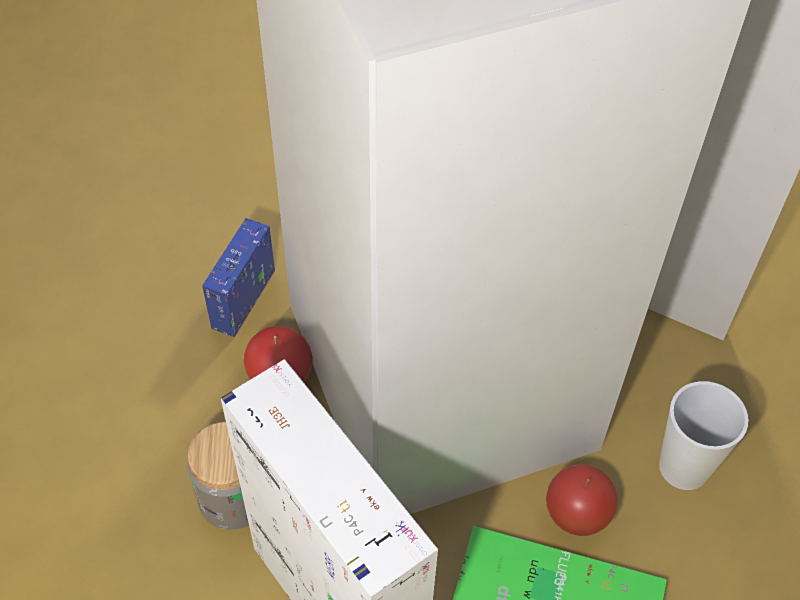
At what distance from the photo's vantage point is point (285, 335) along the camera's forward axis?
1.102 metres

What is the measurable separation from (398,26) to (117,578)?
619 millimetres

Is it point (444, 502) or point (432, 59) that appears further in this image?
point (444, 502)

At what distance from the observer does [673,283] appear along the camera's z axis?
1143mm

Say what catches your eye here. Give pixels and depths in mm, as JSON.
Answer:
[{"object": "cup", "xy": [704, 425], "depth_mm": 1072}]

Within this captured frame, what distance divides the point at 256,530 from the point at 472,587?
0.192 meters

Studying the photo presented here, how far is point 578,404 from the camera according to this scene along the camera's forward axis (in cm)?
100.5

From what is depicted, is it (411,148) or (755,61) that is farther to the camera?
(755,61)

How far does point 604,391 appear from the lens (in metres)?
1.003

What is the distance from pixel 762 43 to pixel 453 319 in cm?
32.0

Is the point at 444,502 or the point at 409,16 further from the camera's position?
the point at 444,502

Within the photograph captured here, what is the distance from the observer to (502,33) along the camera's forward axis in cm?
60.7

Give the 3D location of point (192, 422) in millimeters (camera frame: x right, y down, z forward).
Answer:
(-196, 116, 1115)

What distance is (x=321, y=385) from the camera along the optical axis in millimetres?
1135

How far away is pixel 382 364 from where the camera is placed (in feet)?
2.733

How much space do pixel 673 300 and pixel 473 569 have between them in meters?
0.342

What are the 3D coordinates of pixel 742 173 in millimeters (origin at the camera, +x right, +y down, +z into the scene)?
(289, -107, 992)

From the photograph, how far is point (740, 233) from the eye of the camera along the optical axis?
3.435ft
